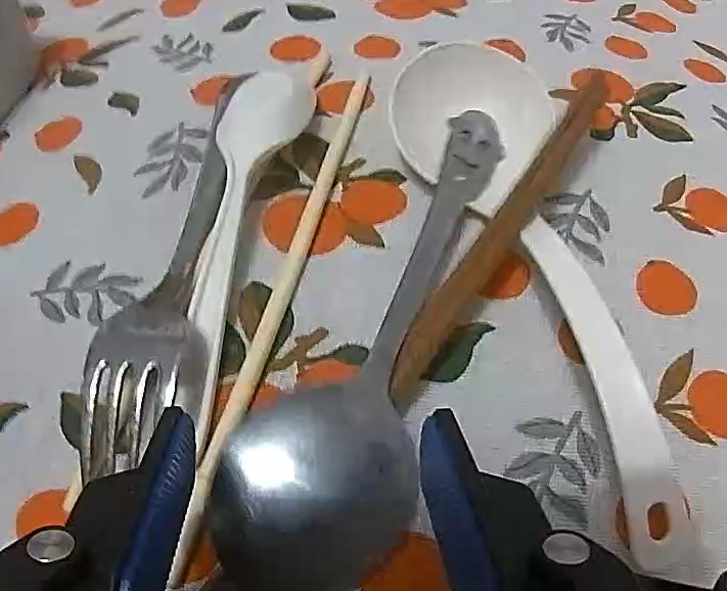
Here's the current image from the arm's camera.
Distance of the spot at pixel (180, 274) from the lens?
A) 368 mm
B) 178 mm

B)

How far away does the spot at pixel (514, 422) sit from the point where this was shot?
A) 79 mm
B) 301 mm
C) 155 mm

C)

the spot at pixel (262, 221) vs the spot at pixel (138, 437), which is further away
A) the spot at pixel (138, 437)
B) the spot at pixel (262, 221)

B)

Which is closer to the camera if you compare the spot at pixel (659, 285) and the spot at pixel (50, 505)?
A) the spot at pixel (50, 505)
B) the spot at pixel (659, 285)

A)

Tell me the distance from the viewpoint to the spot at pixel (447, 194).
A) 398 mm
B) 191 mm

B)

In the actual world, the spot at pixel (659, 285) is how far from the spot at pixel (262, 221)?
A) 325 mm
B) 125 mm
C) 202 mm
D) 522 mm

B)

